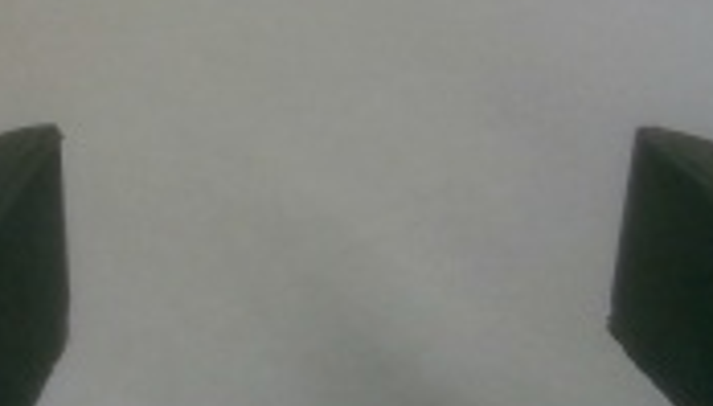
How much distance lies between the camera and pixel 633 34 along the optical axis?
20.0 cm

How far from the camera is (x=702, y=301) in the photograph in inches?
3.59

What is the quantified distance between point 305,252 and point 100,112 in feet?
0.195

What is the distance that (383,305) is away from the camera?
17.0 cm

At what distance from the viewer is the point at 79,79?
20.1cm

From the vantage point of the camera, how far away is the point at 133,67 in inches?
7.97

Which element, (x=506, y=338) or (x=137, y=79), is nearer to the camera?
(x=506, y=338)

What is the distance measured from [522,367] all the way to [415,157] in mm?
47

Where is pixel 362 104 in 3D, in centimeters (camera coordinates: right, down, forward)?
(0.1, -2.1, 19.4)

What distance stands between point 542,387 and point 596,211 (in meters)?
0.038

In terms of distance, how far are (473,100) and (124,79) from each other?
7.9cm

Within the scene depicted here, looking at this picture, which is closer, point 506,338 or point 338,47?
point 506,338

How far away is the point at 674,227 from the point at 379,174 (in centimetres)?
9.5

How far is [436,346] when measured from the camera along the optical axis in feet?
0.543

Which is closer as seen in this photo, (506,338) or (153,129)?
(506,338)

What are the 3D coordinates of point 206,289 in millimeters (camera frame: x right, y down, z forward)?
(-29, 17, 173)

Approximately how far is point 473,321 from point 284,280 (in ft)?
0.118

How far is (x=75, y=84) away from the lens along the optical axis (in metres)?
0.201

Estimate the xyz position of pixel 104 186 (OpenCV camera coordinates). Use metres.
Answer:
(-0.054, -0.003, 0.186)

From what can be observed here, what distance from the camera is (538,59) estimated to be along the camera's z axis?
198 millimetres

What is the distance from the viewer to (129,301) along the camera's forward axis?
6.78 inches
